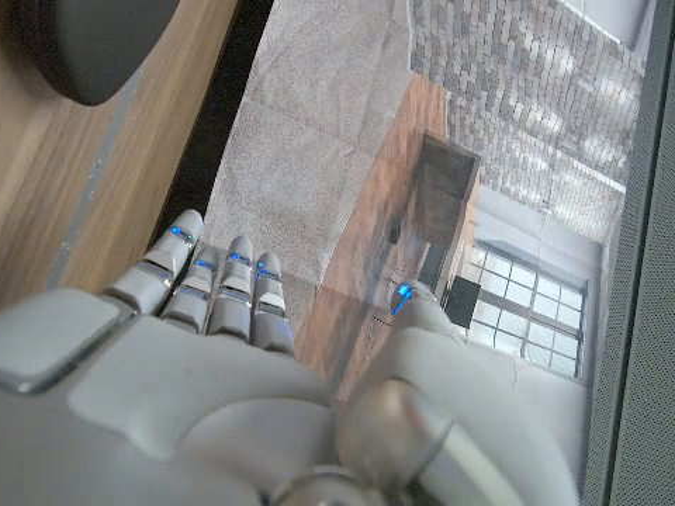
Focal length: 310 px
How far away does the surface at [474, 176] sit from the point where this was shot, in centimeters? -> 62.0 centimeters.
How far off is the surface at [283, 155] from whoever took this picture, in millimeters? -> 486 millimeters.
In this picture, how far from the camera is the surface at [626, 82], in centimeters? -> 78.9 centimeters.
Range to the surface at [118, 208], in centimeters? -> 28.0 centimeters.
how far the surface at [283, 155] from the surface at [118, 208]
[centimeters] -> 26.3 centimeters.
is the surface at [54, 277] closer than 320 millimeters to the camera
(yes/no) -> Yes.
